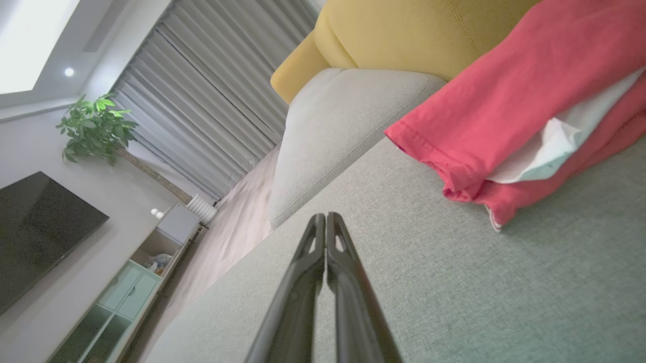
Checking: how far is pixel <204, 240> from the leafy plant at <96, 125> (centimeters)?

About 161.5 centimeters.

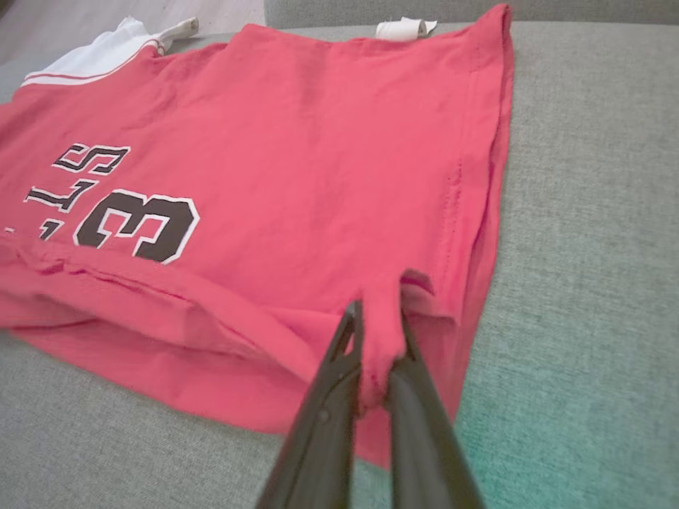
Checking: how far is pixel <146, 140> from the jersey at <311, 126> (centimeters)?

About 11.1 centimeters.

